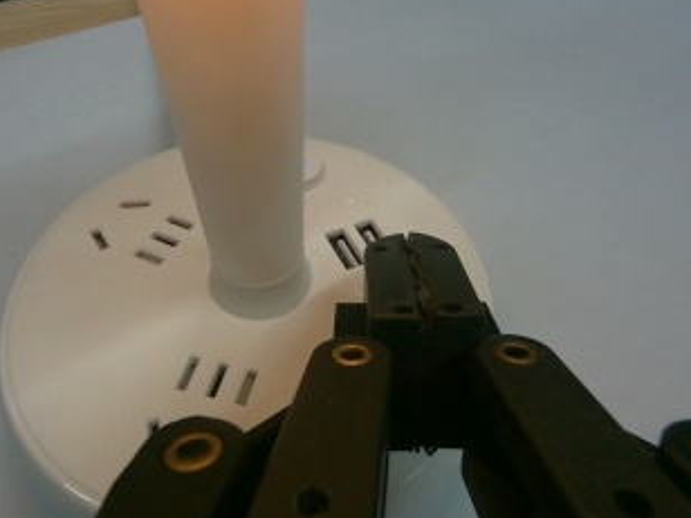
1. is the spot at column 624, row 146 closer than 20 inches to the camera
yes
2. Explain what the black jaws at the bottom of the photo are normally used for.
They are normally used for gripping and holding objects.
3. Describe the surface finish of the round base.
It is smooth and slightly glossy, with small slots cut into it.
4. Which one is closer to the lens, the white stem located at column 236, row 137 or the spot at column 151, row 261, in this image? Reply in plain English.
Depth-wise, of the white stem located at column 236, row 137 and the spot at column 151, row 261, the nearer is the white stem located at column 236, row 137.
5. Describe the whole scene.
A round white base with slots in its top and an upright white column stands on a pale bluish surface. The column has a warm orange tint near the top of the view. A black gripper with brass-coloured rings at its joints reaches in from the bottom, with its jaws together.
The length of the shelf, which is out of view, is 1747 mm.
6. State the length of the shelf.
1747 mm
